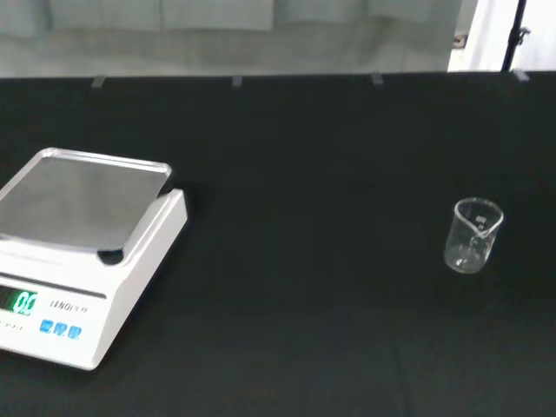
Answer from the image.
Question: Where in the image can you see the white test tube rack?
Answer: I'd need a view that shows the white test tube rack, and this one doesn't.

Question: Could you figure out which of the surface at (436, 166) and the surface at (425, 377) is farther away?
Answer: The surface at (436, 166).

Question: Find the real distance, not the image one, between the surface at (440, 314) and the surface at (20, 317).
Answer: 44.8 centimeters.

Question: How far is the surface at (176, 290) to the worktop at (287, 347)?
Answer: 15.1 centimeters.

